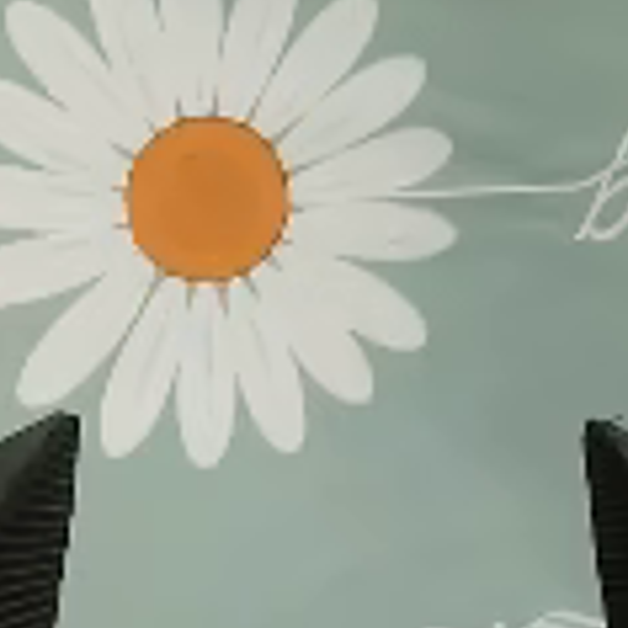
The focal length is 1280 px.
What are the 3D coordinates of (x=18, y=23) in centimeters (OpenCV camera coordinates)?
(-6.5, -6.4, 27.9)

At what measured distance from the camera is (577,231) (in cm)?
31.9

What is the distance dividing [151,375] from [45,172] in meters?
0.05

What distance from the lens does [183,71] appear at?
289 millimetres

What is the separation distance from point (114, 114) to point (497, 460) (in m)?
0.13

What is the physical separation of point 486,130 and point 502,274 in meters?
0.04

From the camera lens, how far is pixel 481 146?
1.017 ft

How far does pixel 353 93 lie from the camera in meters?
0.30

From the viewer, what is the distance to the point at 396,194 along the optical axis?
306mm

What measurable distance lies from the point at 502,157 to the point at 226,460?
0.326 feet

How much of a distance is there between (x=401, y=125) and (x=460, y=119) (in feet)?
0.05

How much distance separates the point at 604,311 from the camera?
323 millimetres

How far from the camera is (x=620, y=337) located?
1.067 feet

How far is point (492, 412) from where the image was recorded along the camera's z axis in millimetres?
318

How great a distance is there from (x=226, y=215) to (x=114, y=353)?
0.133ft

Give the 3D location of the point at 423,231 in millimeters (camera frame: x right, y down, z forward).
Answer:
(26, -20, 308)

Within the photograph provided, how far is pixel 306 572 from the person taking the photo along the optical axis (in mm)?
309

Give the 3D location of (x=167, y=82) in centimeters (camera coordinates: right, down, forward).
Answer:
(-3.3, -5.2, 28.9)
